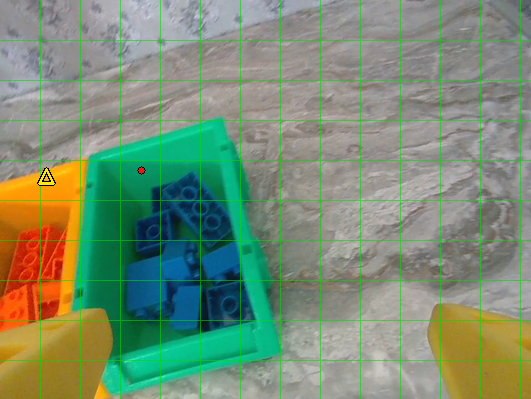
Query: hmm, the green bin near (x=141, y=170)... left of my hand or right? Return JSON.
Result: {"result": "left"}
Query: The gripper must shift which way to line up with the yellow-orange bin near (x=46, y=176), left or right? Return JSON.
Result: {"result": "left"}
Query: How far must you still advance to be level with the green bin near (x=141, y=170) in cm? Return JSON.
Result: {"result_cm": 20.3}
